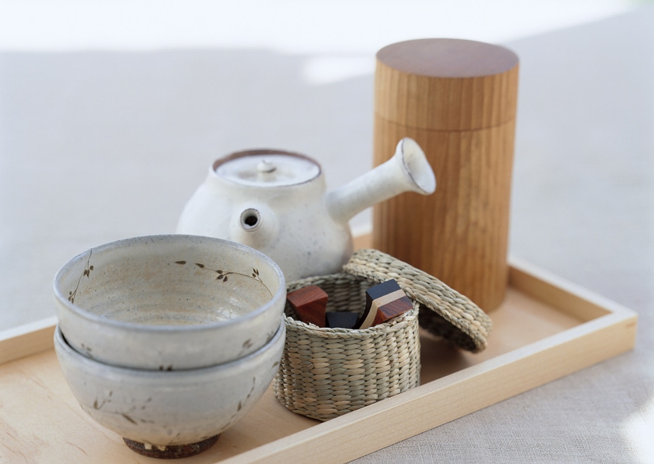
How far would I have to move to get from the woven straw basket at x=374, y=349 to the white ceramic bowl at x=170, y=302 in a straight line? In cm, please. 10.9
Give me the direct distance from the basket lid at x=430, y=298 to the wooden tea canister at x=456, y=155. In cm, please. 10.8
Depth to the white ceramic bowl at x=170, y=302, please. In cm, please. 67.1
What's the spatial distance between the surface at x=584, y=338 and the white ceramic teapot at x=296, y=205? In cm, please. 18.0
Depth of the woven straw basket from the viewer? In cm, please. 65.4
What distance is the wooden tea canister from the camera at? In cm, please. 75.4
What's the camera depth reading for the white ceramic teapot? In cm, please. 72.9
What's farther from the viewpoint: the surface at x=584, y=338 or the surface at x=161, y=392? surface at x=584, y=338
